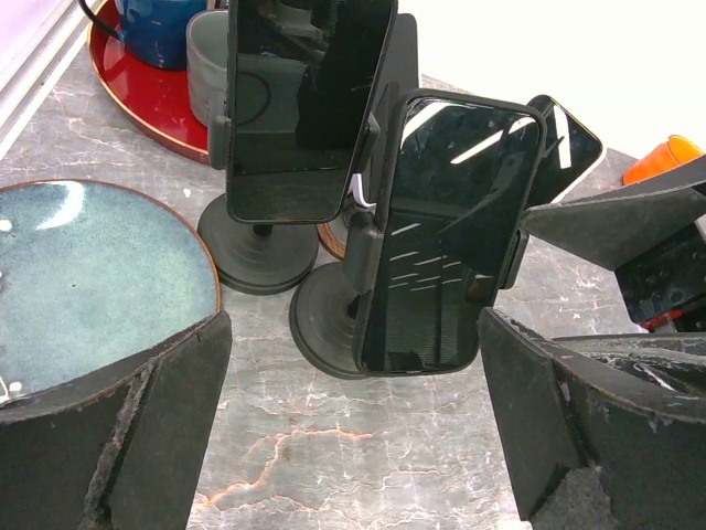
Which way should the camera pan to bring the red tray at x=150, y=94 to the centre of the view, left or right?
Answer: Left
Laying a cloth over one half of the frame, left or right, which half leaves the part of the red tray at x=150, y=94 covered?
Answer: Left
